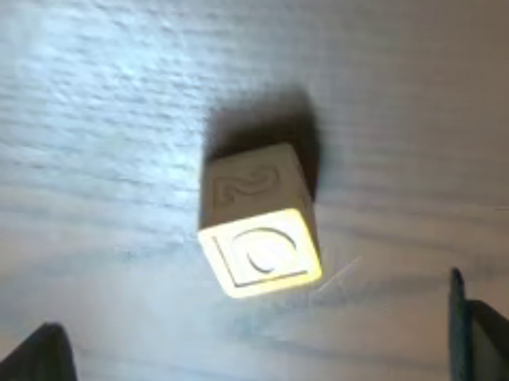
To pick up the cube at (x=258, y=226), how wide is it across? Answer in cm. Best guess: 3.3 cm.
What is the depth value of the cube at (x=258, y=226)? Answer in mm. Roughly 192 mm from the viewpoint.
